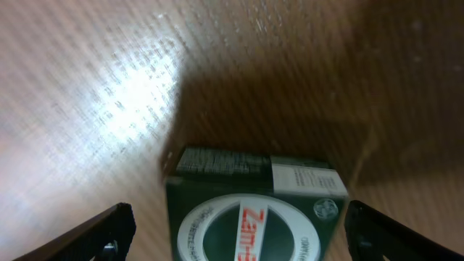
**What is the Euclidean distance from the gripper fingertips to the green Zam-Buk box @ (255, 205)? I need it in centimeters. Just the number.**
1.8

